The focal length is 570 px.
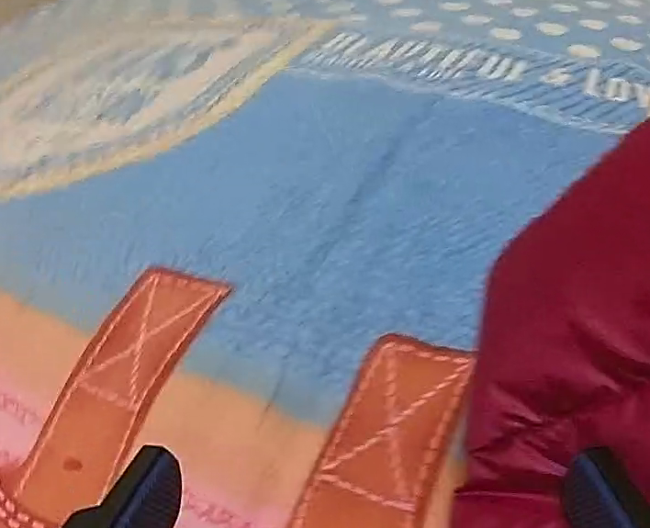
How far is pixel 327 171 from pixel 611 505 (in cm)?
24.9

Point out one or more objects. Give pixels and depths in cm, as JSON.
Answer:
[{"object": "blanket", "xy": [229, 217], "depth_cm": 28.6}]

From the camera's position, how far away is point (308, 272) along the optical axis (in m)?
0.252

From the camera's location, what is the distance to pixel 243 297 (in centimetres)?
24.4

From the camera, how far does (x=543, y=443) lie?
0.376 ft

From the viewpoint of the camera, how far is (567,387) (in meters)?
0.111

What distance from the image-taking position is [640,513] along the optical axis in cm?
7.6

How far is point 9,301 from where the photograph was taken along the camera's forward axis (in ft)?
0.848

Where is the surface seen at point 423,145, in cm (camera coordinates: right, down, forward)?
(5.7, -6.9, 32.2)

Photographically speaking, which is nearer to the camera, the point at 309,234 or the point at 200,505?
the point at 200,505

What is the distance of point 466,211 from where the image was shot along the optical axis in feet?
0.901

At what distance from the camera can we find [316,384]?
208 mm

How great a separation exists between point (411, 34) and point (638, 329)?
0.427 meters

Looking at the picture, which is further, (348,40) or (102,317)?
(348,40)

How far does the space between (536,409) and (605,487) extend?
0.106 feet

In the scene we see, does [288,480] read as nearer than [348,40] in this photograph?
Yes

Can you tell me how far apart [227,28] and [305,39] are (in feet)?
0.341

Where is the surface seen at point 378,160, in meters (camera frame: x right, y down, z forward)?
(0.029, -0.058, 0.312)
